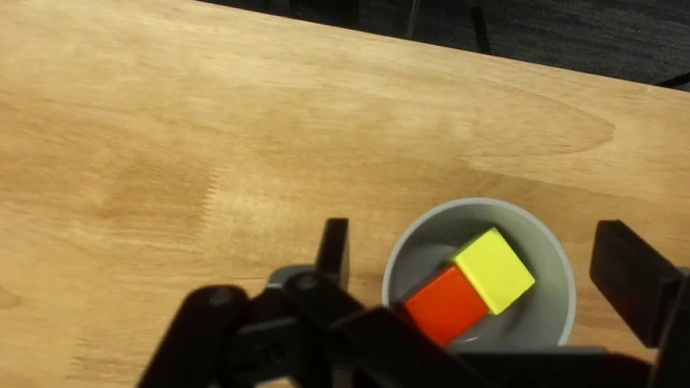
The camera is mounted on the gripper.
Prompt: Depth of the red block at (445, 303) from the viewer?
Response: It's roughly 23.6 cm from the lens.

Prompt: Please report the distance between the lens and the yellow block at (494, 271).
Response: Roughly 23.5 cm.

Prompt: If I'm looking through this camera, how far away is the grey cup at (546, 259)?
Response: 22.3 cm from the camera.

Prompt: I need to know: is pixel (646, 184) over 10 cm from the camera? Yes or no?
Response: Yes

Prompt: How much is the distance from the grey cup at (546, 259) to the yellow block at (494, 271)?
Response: About 2.5 cm apart.

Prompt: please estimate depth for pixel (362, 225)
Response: Somewhere near 28.1 cm.

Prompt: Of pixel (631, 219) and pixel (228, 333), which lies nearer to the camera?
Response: Pixel (228, 333), it seems.

